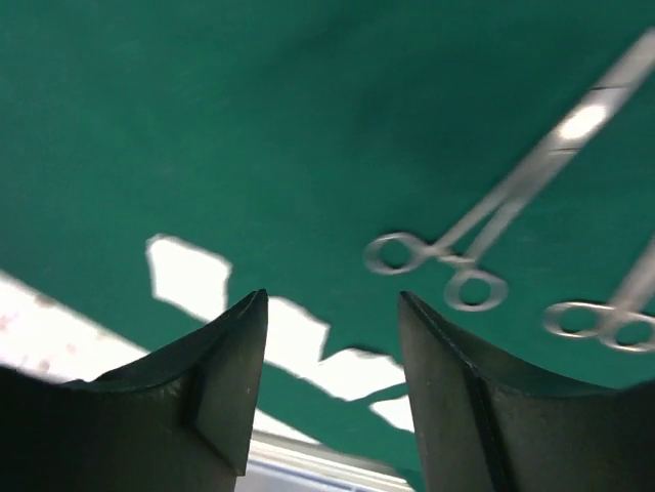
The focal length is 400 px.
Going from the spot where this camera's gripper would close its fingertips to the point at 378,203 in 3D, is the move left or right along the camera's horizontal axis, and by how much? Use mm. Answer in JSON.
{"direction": "right", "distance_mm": 21}

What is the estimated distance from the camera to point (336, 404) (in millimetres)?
332

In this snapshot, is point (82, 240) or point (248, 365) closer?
point (248, 365)

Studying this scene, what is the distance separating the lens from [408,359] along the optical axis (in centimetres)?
13.4

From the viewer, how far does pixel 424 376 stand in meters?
0.110

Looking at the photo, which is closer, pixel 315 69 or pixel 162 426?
pixel 162 426

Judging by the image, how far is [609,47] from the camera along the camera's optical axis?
4.83 inches

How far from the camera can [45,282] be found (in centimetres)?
32.9

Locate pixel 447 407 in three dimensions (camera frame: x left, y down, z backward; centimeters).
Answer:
(-2.5, 3.4, -8.8)

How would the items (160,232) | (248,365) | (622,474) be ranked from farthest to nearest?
1. (160,232)
2. (248,365)
3. (622,474)

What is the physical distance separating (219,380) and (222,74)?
4.99 inches

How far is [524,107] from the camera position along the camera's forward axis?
141mm

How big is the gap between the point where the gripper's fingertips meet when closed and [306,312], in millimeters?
111

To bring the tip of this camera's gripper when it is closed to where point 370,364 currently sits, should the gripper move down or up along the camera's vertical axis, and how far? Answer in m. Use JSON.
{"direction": "down", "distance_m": 0.059}

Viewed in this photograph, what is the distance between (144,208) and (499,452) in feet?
0.740

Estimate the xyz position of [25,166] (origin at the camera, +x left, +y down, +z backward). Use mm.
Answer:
(185, -51, -236)

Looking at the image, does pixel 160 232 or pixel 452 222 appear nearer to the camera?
pixel 452 222

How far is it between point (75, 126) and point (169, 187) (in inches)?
2.15

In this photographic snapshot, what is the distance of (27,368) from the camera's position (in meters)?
0.499

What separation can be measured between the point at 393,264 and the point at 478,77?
0.099 meters

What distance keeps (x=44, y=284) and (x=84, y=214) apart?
0.126 meters

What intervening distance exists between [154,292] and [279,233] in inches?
5.26

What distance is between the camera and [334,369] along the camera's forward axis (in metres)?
0.294

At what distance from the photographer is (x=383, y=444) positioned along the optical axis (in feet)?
1.181

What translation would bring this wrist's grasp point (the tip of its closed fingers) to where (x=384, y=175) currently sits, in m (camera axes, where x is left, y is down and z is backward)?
(-0.023, -0.051, -0.026)

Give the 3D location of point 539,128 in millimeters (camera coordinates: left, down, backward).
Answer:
(-74, -45, -144)

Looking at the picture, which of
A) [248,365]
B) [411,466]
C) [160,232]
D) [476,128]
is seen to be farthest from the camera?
[411,466]
